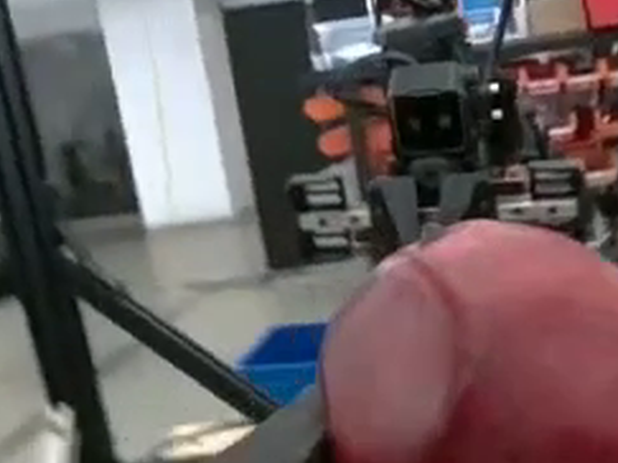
How far from the camera would you say the dark red ball at (512, 433) is? about 0.08 m
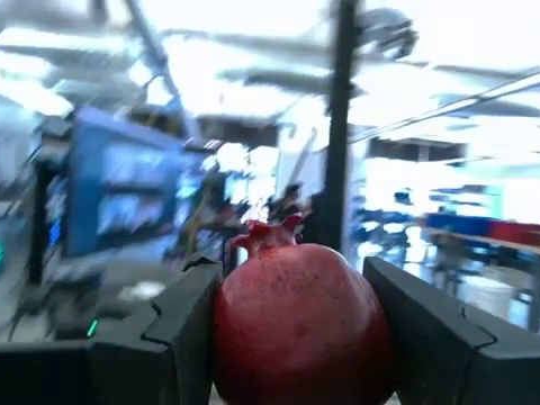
How far from the camera would you say the dark red pomegranate at (299, 321) is? about 0.08 m
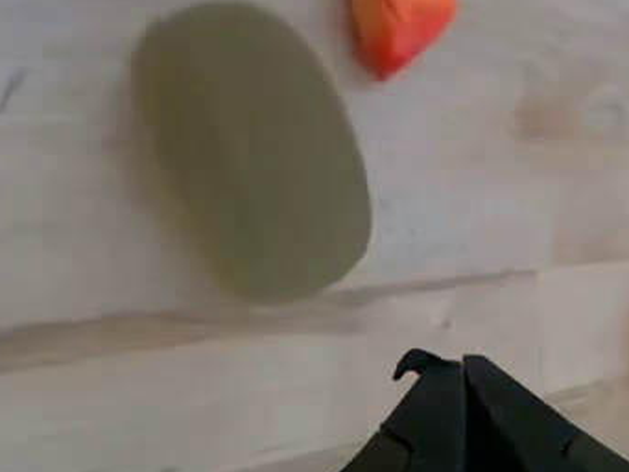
How far from the camera would you say pixel (456, 111) is? about 0.20 m
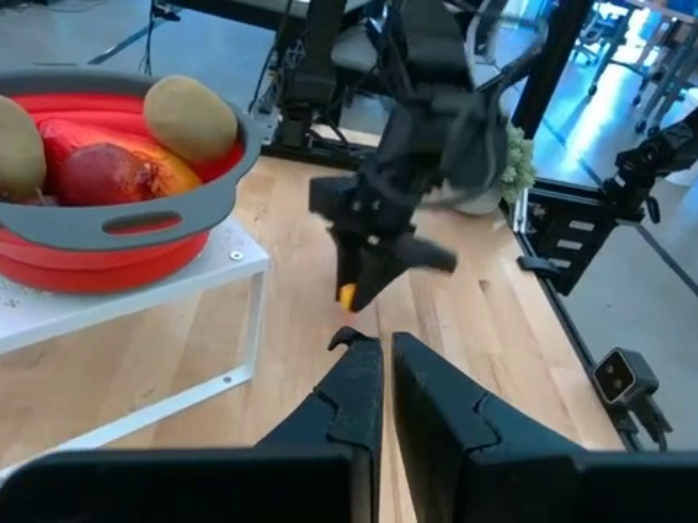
How far from the camera would you say the dark red ball at (103, 172) is? about 0.26 m
